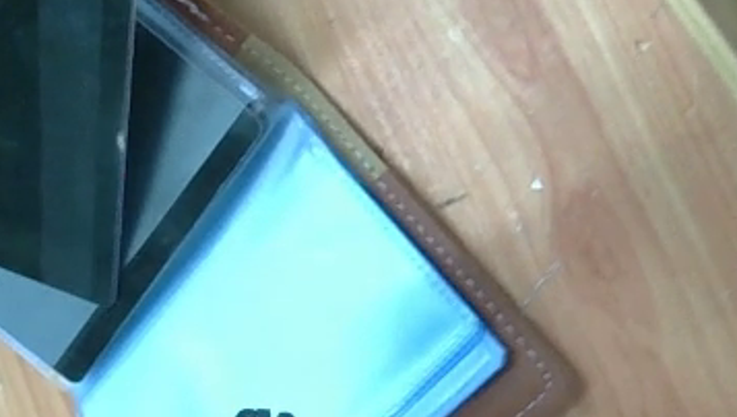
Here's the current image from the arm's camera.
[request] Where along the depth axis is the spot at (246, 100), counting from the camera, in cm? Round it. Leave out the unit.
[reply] 19
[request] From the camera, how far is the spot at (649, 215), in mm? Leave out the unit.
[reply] 167
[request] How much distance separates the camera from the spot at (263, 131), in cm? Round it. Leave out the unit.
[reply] 19
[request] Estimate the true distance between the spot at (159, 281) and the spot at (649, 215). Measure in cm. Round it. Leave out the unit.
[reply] 10
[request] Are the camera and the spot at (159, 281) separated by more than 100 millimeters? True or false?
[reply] true
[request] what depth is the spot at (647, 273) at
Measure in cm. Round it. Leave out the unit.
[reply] 17
